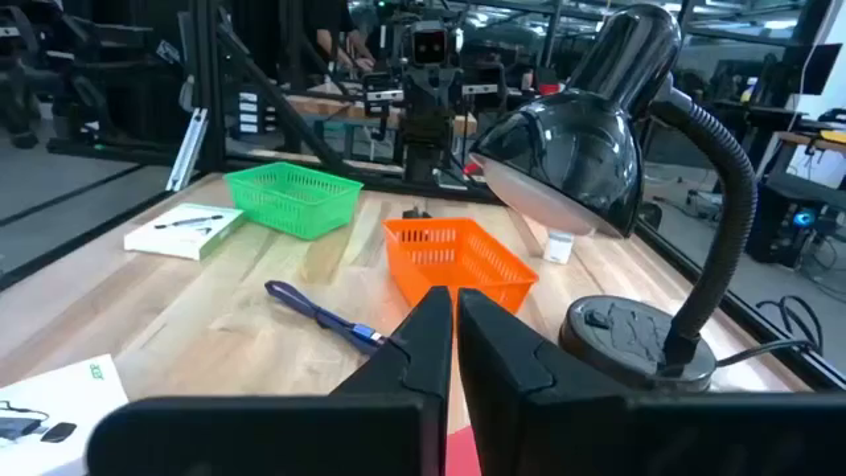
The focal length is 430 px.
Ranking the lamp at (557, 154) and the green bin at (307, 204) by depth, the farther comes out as the green bin.
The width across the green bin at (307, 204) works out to 6.6 in.
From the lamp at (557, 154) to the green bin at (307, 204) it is 12.6 in.
